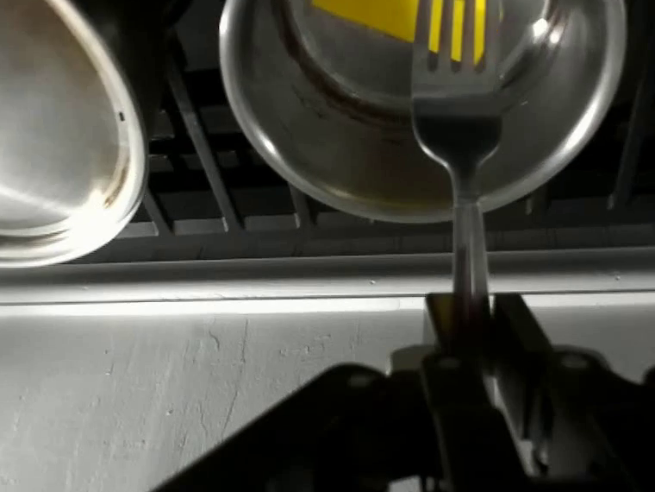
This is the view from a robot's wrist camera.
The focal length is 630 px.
Prompt: Compute the depth of the surface at 177,359 in camera coordinates. (in cm) Number only.
Response: 51.0

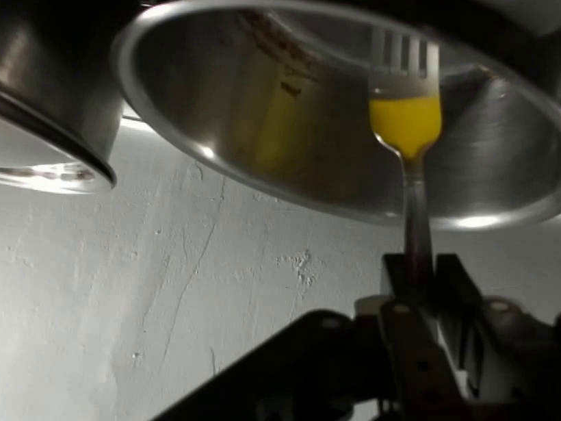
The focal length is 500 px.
Prompt: Compute the depth of the metal fork located at 414,183 in camera coordinates. (in cm) Number only.
Response: 17.1

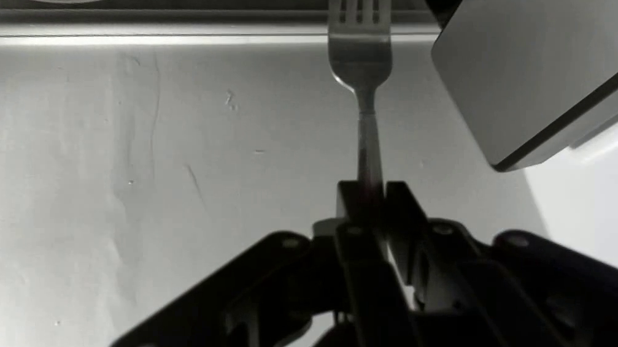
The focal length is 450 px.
Prompt: Compute the depth of the surface at 531,330 in camera coordinates. (in cm) Number only.
Response: 8.3

